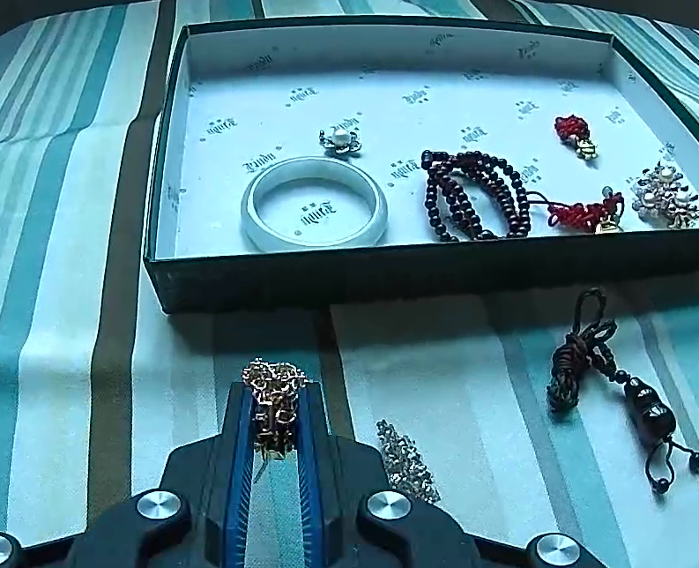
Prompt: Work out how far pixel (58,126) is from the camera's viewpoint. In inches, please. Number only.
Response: 12.9

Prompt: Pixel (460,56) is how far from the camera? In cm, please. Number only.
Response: 36.6

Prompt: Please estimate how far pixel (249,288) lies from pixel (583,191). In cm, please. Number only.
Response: 20.1

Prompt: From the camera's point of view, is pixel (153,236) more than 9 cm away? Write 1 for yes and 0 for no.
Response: 1

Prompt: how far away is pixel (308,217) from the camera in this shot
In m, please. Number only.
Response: 0.260

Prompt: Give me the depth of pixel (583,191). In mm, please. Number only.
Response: 291

